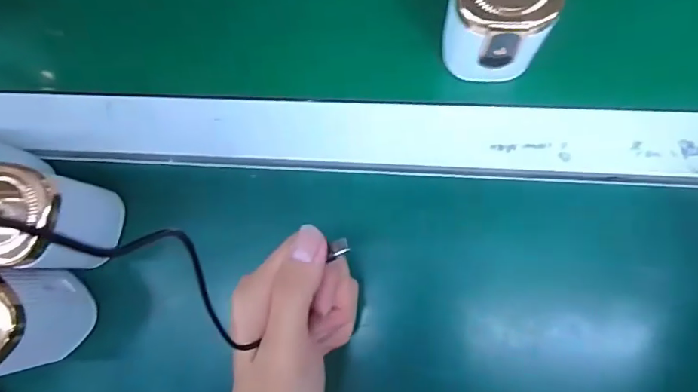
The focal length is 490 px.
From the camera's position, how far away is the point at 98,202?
0.988 ft

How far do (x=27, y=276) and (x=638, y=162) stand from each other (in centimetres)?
36.7

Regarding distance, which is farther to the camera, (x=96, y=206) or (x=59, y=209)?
(x=96, y=206)

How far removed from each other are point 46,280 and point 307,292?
0.17 m

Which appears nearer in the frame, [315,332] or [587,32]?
[315,332]

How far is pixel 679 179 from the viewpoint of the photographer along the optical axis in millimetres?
291

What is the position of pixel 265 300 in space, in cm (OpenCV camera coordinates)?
(-4.1, 5.1, 23.6)

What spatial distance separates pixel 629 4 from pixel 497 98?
5.58 inches

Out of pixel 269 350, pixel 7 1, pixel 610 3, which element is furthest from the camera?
pixel 610 3

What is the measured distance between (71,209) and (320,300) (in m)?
0.15

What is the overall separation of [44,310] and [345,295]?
18.9 centimetres

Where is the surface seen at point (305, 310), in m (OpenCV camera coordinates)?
(-0.021, 0.055, 0.233)

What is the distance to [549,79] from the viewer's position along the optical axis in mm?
508

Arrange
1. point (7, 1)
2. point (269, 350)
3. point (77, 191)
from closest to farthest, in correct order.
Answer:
point (269, 350) < point (77, 191) < point (7, 1)

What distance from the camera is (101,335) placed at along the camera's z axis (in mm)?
327

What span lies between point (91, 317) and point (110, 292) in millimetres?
20

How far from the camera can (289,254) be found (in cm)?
24.2

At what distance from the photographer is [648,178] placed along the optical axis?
294mm

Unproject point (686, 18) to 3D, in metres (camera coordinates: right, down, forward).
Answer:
(0.297, -0.156, 0.437)

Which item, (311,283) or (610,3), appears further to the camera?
(610,3)

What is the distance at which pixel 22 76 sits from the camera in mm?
408

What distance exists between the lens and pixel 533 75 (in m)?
0.51

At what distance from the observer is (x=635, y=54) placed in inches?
18.42
